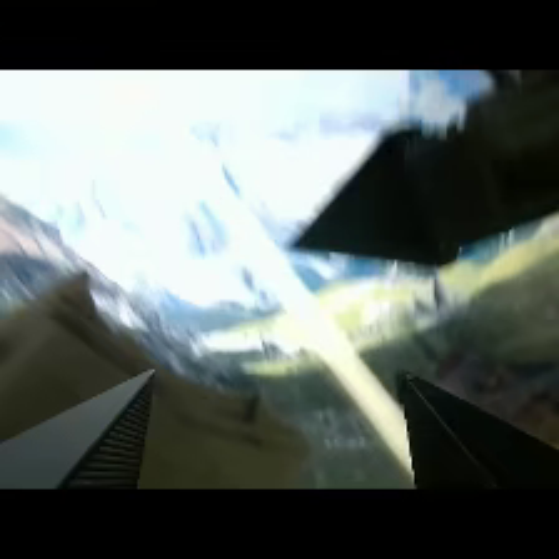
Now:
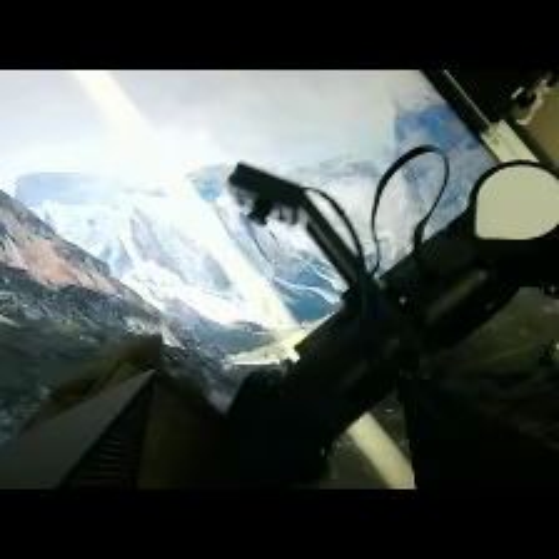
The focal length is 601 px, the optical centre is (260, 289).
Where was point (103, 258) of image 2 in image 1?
[53, 221]
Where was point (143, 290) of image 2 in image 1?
[102, 261]
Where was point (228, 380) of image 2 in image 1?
[199, 368]
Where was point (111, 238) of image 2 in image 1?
[66, 200]
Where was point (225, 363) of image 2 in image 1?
[198, 349]
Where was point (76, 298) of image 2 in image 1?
[17, 268]
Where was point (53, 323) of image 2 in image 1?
out of view
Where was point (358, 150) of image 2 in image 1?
[367, 110]
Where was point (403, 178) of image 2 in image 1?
hidden
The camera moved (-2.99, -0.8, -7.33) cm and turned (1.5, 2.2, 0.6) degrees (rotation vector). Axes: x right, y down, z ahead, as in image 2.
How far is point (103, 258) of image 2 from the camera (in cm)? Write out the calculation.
Same point in image 1: (53, 221)
Lens distortion: small
With the camera's turn undone = (53, 221) rotated by (-1.5, -2.2, -0.6) degrees = (27, 238)
Disparity in x = 27 − 103 = -76 px
Pixels from centre = 27 − 260 = -233 px
Depth = (focal length × move right − pixels from centre × move ahead) ÷ disparity = (601 × (-2.99) − (-233) × (-7.33)) ÷ (-76) = (-1796.99 − 1707.89) ÷ (-76) = -3504.88 ÷ (-76) = 46.1 cm
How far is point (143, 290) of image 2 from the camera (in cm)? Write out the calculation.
Same point in image 1: (102, 261)
Lens distortion: small
With the camera's turn undone = (102, 261) rotated by (-1.5, -2.2, -0.6) degrees = (77, 278)
Disparity in x = 77 − 143 = -66 px
Pixels from centre = 77 − 260 = -183 px
Depth = (focal length × move right − pixels from centre × move ahead) ÷ disparity = (601 × (-2.99) − (-183) × (-7.33)) ÷ (-66) = (-1796.99 − 1341.39) ÷ (-66) = -3138.38 ÷ (-66) = 47.6 cm
